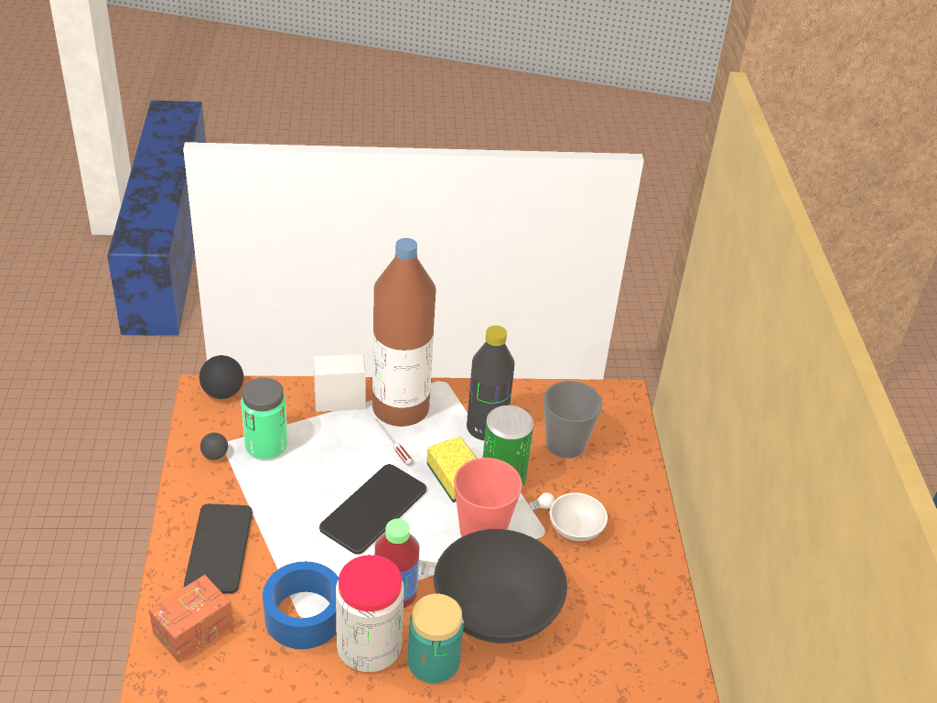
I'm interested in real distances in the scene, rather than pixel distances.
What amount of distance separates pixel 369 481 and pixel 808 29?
1241 millimetres

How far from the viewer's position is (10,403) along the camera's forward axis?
2717 mm

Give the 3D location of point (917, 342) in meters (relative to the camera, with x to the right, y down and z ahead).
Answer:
(1.137, -0.022, 3.071)

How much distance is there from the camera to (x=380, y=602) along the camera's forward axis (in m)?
1.426

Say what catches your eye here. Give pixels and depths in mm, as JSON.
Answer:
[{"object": "plug", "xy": [429, 556], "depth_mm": 1638}, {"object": "bottle", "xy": [403, 339], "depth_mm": 1719}]

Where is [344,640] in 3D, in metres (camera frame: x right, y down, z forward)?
(-0.152, 0.353, 1.484)

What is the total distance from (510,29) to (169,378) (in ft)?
5.743

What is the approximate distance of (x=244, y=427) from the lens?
1739 mm

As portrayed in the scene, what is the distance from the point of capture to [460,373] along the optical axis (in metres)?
2.332

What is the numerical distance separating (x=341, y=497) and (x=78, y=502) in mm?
1019

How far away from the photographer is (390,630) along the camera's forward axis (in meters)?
1.466

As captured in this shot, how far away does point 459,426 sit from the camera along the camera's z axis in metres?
1.845

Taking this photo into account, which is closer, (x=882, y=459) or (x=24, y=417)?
(x=882, y=459)

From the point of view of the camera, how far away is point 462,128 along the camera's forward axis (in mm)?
3697

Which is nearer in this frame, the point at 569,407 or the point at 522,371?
the point at 569,407

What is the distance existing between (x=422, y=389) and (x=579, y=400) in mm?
236

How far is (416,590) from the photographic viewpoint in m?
1.599

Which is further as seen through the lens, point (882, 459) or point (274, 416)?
point (274, 416)
